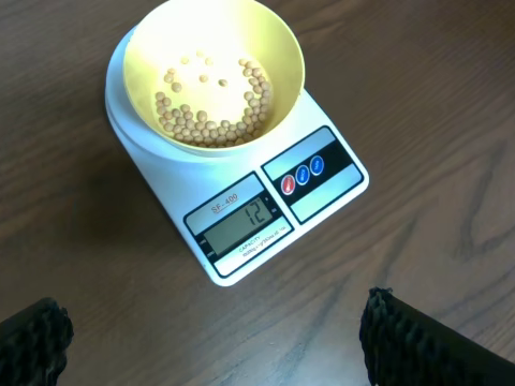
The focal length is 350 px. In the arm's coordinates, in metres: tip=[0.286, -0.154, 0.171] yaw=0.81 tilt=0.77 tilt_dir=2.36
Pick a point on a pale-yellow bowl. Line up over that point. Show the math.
Pale-yellow bowl: at (231, 30)
Spot straight below the gripper: (207, 309)
Gap right in the picture ≈ 0.013 m
Gap up in the picture ≈ 0.203 m
Picture right, in the arm's axes = (cos(yaw), sin(yaw)) = (cos(0.81), sin(0.81)) = (0.689, 0.724)
Picture up, in the arm's axes = (-sin(yaw), cos(yaw)) = (-0.724, 0.689)
Move = gap right * picture right + gap up * picture up = 0.013 * (0.689, 0.724) + 0.203 * (-0.724, 0.689) = (-0.138, 0.149) m
New position = tip + move = (0.286, -0.154) + (-0.138, 0.149) = (0.148, -0.005) m
Distance to move = sqrt((-0.138)^2 + 0.149^2) = 0.203 m
Lined up to begin with (within 0.02 m)? 0.203 >= 0.02, so no
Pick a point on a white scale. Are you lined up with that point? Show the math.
White scale: at (246, 202)
Spot straight below the gripper: (207, 309)
Gap right in the picture ≈ 0.028 m
Gap up in the picture ≈ 0.079 m
Picture right, in the arm's axes = (cos(yaw), sin(yaw)) = (cos(0.81), sin(0.81)) = (0.689, 0.724)
Picture up, in the arm's axes = (-sin(yaw), cos(yaw)) = (-0.724, 0.689)
Move = gap right * picture right + gap up * picture up = 0.028 * (0.689, 0.724) + 0.079 * (-0.724, 0.689) = (-0.038, 0.075) m
New position = tip + move = (0.286, -0.154) + (-0.038, 0.075) = (0.248, -0.079) m
Distance to move = sqrt((-0.038)^2 + 0.075^2) = 0.084 m
Lined up (within 0.02 m)? 0.084 >= 0.02, so no
